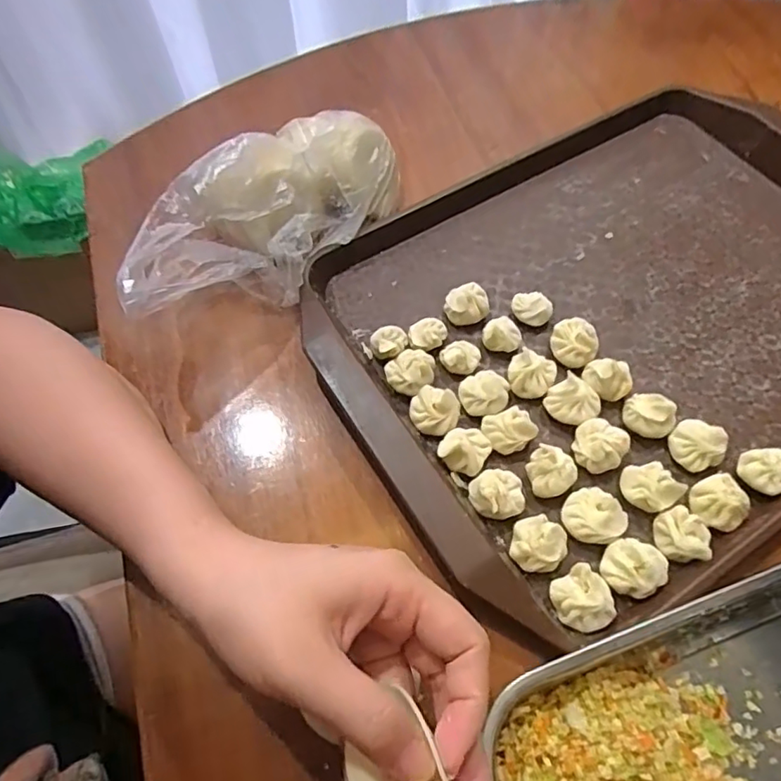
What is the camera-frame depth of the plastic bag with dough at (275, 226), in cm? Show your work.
Edges: (138, 316), (355, 111)
Real span parallel to the image plane ≈ 19.7 cm
Span in pixels = sqrt((355 - 138)^2 + (316 - 111)^2) = 299 px
Focal length ≈ 570 px
Depth = focal length * real span / span in pixels = 570 * 19.7 / 299 = 37.6 cm
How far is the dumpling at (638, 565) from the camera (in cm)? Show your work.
Edges: (599, 568), (668, 568)
Real span parallel to the image plane ≈ 3.6 cm
Span in pixels = 668 - 599 = 69 px
Depth = focal length * real span / span in pixels = 570 * 3.6 / 69 = 29.7 cm
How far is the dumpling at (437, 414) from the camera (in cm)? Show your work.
Edges: (408, 411), (460, 411)
Real span parallel to the image plane ≈ 3.1 cm
Span in pixels = 460 - 408 = 52 px
Depth = focal length * real span / span in pixels = 570 * 3.1 / 52 = 34.0 cm
